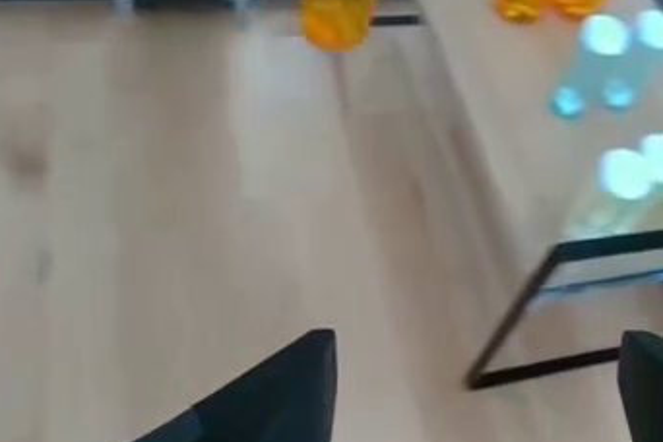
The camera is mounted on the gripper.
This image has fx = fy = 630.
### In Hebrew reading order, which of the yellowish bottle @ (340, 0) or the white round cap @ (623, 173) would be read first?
the white round cap

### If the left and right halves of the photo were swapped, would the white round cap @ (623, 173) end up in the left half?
yes

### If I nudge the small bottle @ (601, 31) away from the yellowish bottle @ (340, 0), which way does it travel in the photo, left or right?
right

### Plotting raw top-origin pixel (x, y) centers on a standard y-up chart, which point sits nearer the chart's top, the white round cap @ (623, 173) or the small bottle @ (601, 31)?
the white round cap

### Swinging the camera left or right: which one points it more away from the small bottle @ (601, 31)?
left

